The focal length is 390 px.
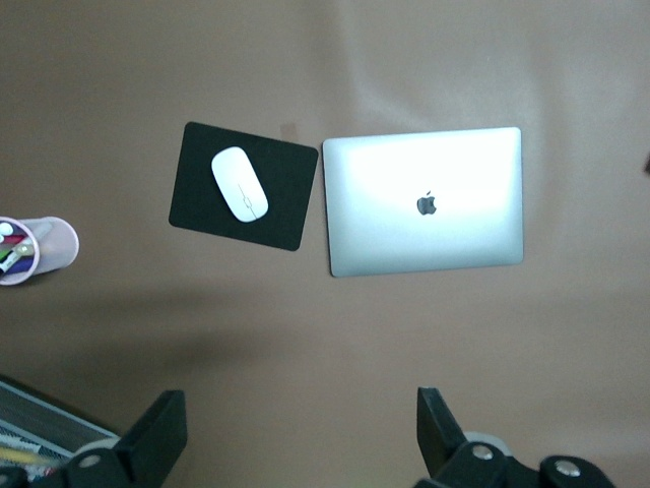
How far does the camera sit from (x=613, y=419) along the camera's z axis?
0.652 m

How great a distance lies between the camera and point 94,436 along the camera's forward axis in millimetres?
604

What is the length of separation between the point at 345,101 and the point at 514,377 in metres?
0.519

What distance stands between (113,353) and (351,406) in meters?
0.396

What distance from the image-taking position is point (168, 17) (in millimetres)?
578

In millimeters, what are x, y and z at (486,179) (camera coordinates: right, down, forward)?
(244, -106, 603)

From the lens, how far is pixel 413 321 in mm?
631

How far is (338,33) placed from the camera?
0.584 m

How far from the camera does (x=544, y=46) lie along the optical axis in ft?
1.932

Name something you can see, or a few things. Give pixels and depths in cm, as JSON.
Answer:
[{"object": "laptop", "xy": [424, 199], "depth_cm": 60.4}]

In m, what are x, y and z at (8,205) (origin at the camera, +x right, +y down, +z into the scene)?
(-0.495, -0.066, 0.604)

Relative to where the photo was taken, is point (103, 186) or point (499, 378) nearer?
point (103, 186)

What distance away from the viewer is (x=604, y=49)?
0.590 meters

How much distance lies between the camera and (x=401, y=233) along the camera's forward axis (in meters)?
0.610

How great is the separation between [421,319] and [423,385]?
0.111 meters

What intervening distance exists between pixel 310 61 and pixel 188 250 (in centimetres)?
34.3

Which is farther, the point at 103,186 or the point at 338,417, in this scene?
the point at 338,417
